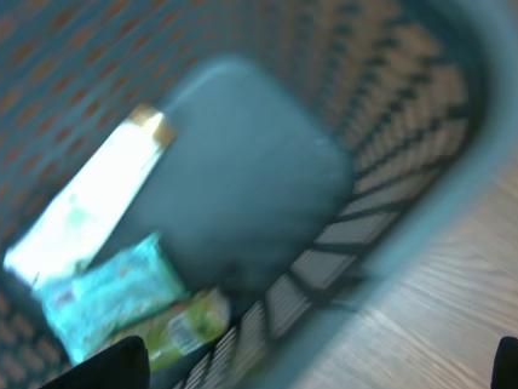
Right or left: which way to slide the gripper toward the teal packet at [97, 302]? left
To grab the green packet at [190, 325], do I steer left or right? left
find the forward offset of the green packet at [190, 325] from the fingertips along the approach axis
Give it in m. approximately 0.209 meters
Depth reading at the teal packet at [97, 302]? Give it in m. approximately 0.385 meters
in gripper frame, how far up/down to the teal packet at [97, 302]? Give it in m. down: 0.170 meters
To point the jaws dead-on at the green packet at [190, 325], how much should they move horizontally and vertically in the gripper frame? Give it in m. left: 0.114 meters, down: 0.173 meters
